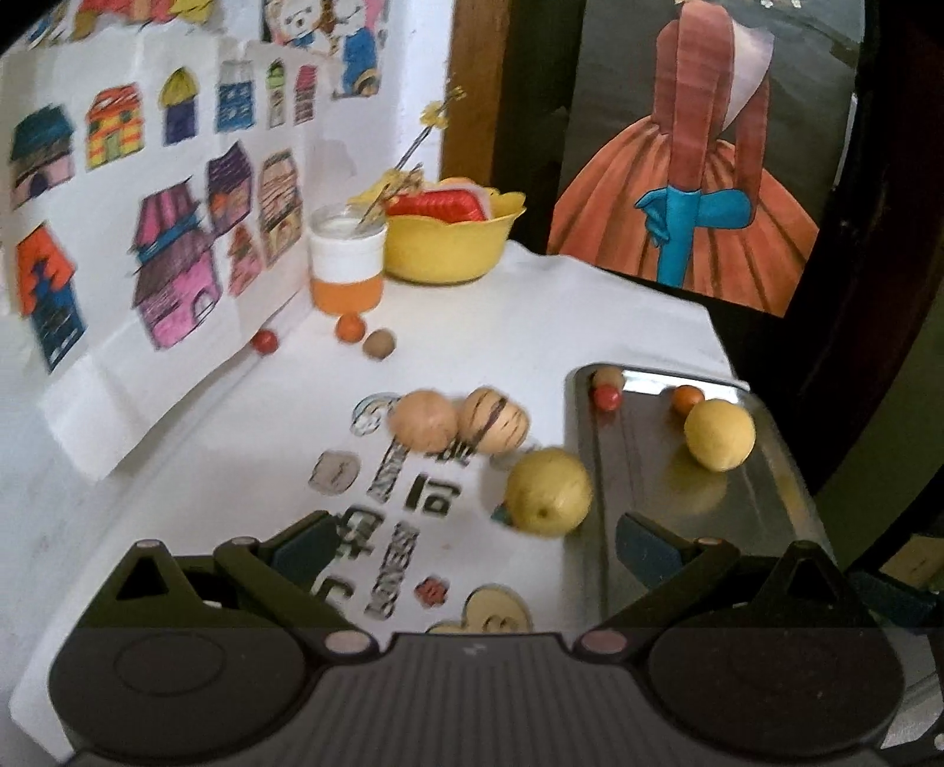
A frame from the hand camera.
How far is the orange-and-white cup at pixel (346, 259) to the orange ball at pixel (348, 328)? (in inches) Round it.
3 in

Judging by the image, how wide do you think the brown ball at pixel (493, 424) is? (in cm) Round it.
5 cm

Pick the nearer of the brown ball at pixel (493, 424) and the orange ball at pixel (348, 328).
the brown ball

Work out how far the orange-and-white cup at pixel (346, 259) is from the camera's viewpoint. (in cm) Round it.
40 cm

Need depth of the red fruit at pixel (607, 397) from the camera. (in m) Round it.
0.37 m

